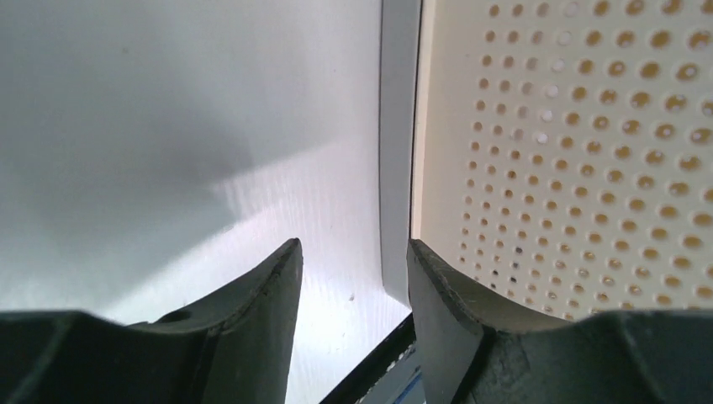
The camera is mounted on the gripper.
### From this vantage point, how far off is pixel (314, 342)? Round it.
It's 22 centimetres away.

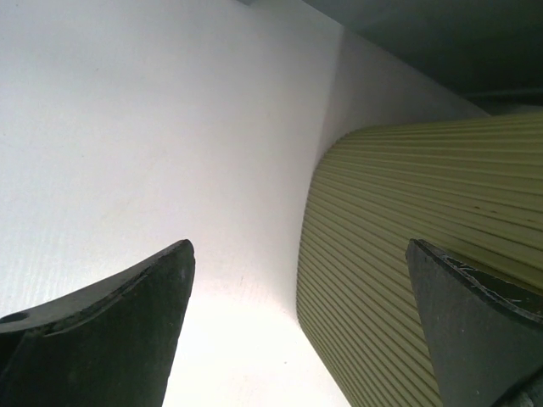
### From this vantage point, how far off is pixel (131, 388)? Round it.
It's 10 centimetres away.

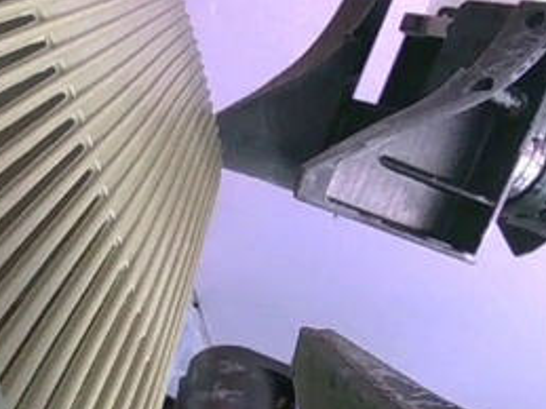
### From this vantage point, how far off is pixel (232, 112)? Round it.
It's 40 centimetres away.

